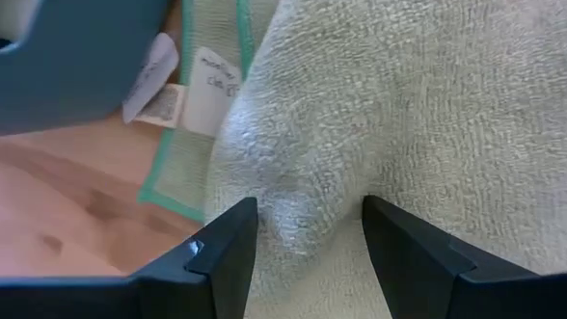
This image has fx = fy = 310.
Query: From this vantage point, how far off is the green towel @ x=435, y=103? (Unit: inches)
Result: 3.9
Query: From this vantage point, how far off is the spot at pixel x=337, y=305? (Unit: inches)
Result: 4.8
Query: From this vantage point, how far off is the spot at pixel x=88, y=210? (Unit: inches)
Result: 8.3
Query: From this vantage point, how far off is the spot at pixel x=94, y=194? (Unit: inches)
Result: 8.2
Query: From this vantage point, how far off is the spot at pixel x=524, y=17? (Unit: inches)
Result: 3.5
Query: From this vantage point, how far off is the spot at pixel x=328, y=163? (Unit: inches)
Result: 3.9
